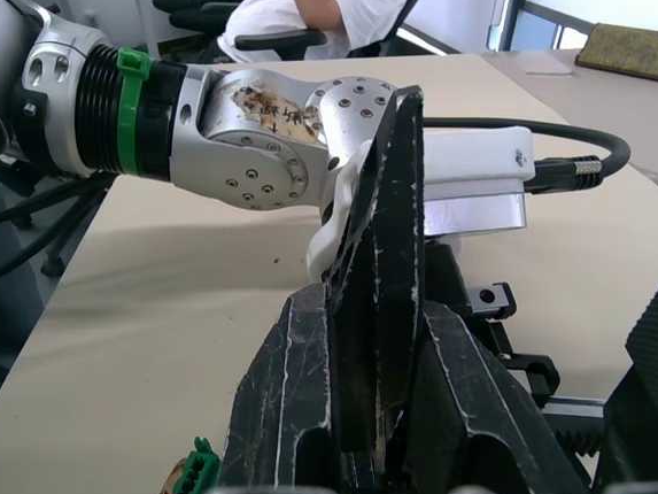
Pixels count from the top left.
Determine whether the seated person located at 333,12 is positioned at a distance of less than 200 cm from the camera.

yes

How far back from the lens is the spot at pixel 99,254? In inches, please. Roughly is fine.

11 in from the camera.

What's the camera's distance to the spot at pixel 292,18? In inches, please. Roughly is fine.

That's 45 in.

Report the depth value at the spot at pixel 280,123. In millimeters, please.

Roughly 201 mm from the viewpoint.

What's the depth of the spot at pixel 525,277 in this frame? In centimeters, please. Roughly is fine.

About 25 cm.

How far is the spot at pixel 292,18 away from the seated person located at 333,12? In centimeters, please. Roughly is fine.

~11 cm

